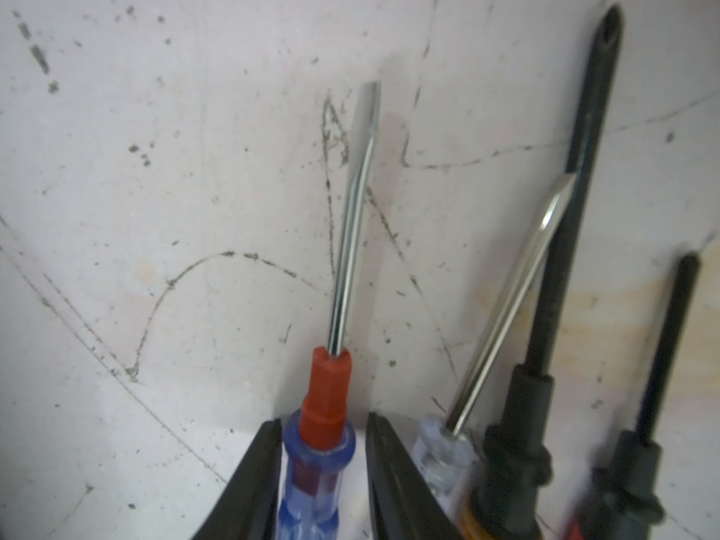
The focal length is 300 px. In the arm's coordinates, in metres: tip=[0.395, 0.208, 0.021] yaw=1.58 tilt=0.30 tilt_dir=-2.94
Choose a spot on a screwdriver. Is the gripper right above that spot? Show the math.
Screwdriver: at (317, 434)
Going straight down, the gripper lands at: (322, 438)
Offset right in the image ≈ -0.001 m
Offset up in the image ≈ 0.011 m
Image right, in the arm's axes = (cos(yaw), sin(yaw)) = (cos(1.58), sin(1.58)) = (-0.009, 1.000)
Image up, in the arm's axes = (-sin(yaw), cos(yaw)) = (-1.000, -0.009)
Move = offset right * image right + offset up * image up = -0.001 * (-0.009, 1.000) + 0.011 * (-1.000, -0.009) = (-0.011, -0.001) m
Goal = tip + move = (0.395, 0.208) + (-0.011, -0.001) = (0.384, 0.207) m
Length of the move = sqrt((-0.011)^2 + (-0.001)^2) = 0.011 m
Lined up (within 0.02 m)? 0.011 < 0.02, so yes
